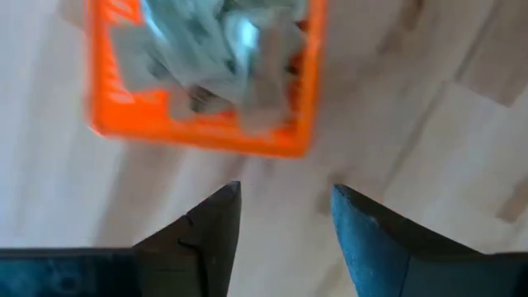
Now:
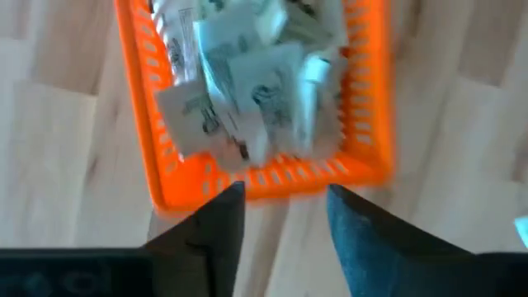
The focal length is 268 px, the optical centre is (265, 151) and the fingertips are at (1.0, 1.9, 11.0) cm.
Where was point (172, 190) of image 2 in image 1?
[112, 117]
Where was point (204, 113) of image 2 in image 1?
[152, 57]
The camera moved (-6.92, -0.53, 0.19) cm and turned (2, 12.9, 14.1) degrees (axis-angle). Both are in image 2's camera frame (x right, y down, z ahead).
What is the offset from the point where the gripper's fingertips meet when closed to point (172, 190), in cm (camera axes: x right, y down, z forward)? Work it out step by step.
Same point in image 1: (112, 117)
Lens distortion: small
Without the rotation = (112, 117) rotated by (-2, -12.9, -14.1) degrees = (16, 175)
Parallax in x = 16 - 172 = -156 px
Pixels from centre = 16 - 265 = -249 px
Depth = (focal length * move right - pixels from centre * move ahead) / parallax = (268 * (-6.92) - (-249) * 0.19) / (-156) = (-1854.56 - (-47.31)) / (-156) = -1807.25 / (-156) = 11.6 cm
Right of the camera = (x - centre x) * depth / focal length = (172 - 265) * 11.6 / 268 = -4.0 cm
Down from the camera = (y - centre y) * depth / focal length = (190 - 151) * 11.6 / 268 = 1.7 cm
Offset = (right, down, depth) - fingertips = (-4.0, 1.7, 11.6) - (1.0, 1.9, 11.0) = (-5.0, -0.2, 0.6) cm
Would closing now pinch that exact spot? no
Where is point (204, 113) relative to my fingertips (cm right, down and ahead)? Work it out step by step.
Same point in image 1: (152, 57)
Lens distortion: small
Without the rotation = (152, 57) rotated by (-2, -12.9, -14.1) degrees = (52, 97)
Parallax in x = 52 - 204 = -152 px
Pixels from centre = 52 - 265 = -213 px
Depth = (focal length * move right - pixels from centre * move ahead) / parallax = (268 * (-6.92) - (-213) * 0.19) / (-152) = (-1854.56 - (-40.47)) / (-152) = -1814.09 / (-152) = 11.9 cm
Right of the camera = (x - centre x) * depth / focal length = (204 - 265) * 11.9 / 268 = -2.7 cm
Down from the camera = (y - centre y) * depth / focal length = (113 - 151) * 11.9 / 268 = -1.7 cm
Offset = (right, down, depth) - fingertips = (-2.7, -1.7, 11.9) - (1.0, 1.9, 11.0) = (-3.7, -3.6, 0.9) cm
Would closing now pinch that exact spot? no
